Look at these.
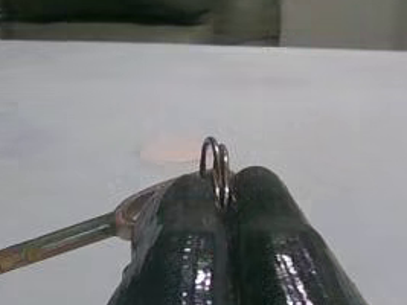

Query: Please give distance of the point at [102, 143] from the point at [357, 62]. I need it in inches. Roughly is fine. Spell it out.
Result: Twenty inches
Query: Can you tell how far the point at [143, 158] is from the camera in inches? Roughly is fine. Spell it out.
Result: Seventeen inches
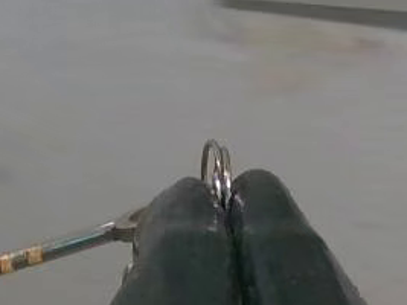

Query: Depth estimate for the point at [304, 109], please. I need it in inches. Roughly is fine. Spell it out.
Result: Fourteen inches
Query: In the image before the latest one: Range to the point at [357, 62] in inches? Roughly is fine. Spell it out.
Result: Thirty-four inches
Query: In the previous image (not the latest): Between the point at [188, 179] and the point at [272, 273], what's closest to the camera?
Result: The point at [272, 273]
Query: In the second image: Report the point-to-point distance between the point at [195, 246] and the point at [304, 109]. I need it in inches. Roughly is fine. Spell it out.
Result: Twelve inches
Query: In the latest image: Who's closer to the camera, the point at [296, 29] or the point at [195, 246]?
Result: The point at [195, 246]
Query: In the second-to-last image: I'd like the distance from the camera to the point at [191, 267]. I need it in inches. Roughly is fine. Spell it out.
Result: Three inches
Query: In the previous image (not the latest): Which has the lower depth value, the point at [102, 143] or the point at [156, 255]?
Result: The point at [156, 255]
